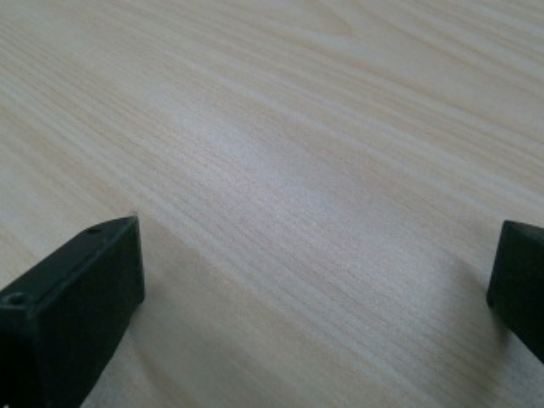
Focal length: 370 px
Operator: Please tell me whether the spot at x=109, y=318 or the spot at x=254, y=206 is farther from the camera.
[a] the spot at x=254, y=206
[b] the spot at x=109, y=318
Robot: a
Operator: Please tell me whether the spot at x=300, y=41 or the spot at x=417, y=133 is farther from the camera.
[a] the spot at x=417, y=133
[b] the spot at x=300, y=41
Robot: b
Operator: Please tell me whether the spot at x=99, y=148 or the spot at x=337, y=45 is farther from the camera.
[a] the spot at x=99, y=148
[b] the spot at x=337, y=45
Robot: b
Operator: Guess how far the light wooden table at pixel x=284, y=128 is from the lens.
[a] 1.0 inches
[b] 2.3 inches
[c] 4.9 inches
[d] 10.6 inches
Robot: c
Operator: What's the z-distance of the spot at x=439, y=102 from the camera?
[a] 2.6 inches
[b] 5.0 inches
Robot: b
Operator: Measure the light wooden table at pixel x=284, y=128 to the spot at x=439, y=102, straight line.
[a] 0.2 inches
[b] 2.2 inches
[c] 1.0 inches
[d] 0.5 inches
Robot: b
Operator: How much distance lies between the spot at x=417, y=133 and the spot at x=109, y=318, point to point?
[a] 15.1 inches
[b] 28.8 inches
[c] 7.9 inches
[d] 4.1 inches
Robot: d
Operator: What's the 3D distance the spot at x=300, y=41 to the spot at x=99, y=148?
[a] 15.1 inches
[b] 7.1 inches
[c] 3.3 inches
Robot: c
